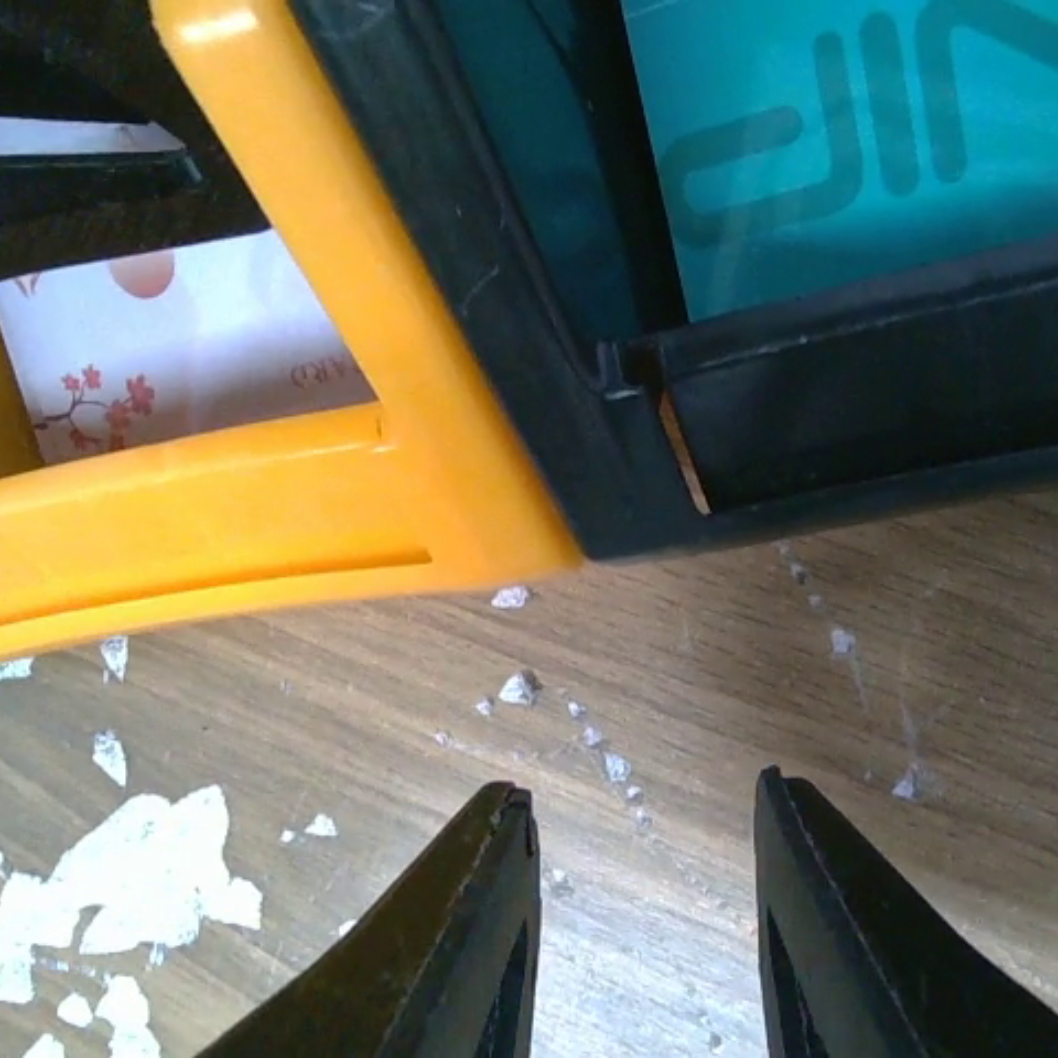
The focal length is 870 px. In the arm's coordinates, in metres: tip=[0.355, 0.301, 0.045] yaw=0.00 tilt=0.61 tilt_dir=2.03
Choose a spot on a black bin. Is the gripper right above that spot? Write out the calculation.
Black bin: pixel (926, 375)
Where the gripper would land: (711, 775)
Gap right in the image: about 0.032 m
Gap up in the image: about 0.045 m
Image right, in the arm's axes = (cos(yaw), sin(yaw)) = (cos(0.00), sin(0.00)) = (1.000, 0.000)
Image up, in the arm's axes = (-sin(yaw), cos(yaw)) = (0.000, 1.000)
Move = gap right * image right + gap up * image up = 0.032 * (1.000, 0.000) + 0.045 * (0.000, 1.000) = (0.032, 0.045) m
Goal = tip + move = (0.355, 0.301) + (0.032, 0.045) = (0.387, 0.346) m
Distance to move = sqrt(0.032^2 + 0.045^2) = 0.055 m
Lined up (within 0.02 m)? 0.055 >= 0.02, so no
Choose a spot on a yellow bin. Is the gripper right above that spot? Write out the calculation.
Yellow bin: pixel (287, 508)
Where the gripper would land: (711, 775)
Gap right in the image: about -0.039 m
Gap up in the image: about 0.036 m
Image right, in the arm's axes = (cos(yaw), sin(yaw)) = (cos(0.00), sin(0.00)) = (1.000, 0.000)
Image up, in the arm's axes = (-sin(yaw), cos(yaw)) = (0.000, 1.000)
Move = gap right * image right + gap up * image up = -0.039 * (1.000, 0.000) + 0.036 * (0.000, 1.000) = (-0.039, 0.036) m
Goal = tip + move = (0.355, 0.301) + (-0.039, 0.036) = (0.316, 0.337) m
Distance to move = sqrt((-0.039)^2 + 0.036^2) = 0.053 m
Lined up (within 0.02 m)? 0.053 >= 0.02, so no
